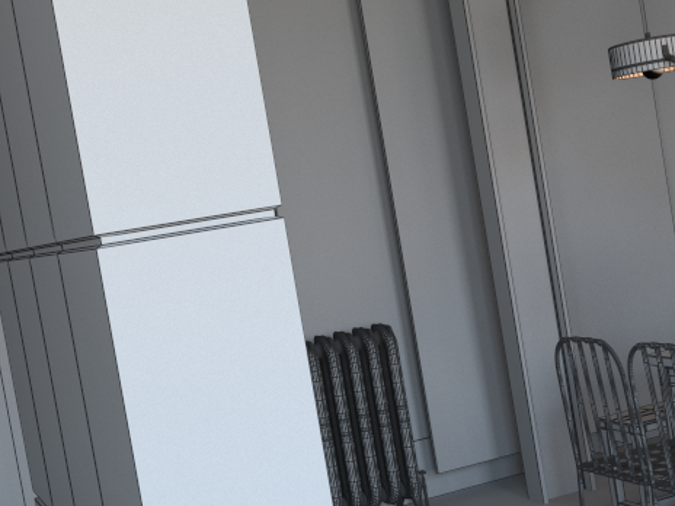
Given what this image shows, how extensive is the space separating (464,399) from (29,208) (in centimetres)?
370

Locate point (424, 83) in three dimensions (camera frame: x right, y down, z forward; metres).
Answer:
(0.44, -0.86, 6.58)

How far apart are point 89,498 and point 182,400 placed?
0.77 meters

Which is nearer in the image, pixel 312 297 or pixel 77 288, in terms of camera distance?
pixel 77 288

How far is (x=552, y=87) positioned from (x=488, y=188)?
0.97m

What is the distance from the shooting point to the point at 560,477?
20.7 ft

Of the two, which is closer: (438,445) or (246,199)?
(246,199)

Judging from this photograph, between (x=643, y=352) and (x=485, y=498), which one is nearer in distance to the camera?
(x=643, y=352)

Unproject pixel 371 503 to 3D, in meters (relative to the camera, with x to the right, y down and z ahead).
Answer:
(0.17, 1.23, 6.32)

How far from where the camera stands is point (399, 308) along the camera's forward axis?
6.69 metres

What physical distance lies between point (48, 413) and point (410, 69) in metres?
3.40

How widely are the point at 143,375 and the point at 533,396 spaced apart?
3.94 m

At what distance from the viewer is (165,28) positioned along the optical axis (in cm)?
260

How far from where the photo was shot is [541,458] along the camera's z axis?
6.26 m

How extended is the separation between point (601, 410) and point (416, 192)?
5.21 feet

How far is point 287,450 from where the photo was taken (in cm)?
267

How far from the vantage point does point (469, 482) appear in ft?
22.4

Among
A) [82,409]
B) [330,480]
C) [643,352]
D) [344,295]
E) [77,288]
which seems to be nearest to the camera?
[77,288]

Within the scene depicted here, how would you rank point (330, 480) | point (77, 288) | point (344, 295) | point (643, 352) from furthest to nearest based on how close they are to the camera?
point (344, 295) > point (330, 480) > point (643, 352) > point (77, 288)

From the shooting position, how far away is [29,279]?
357cm

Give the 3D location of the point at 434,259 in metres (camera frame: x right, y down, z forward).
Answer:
(0.50, 0.03, 6.58)

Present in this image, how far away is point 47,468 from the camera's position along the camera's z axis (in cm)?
397

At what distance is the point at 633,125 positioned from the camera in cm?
701
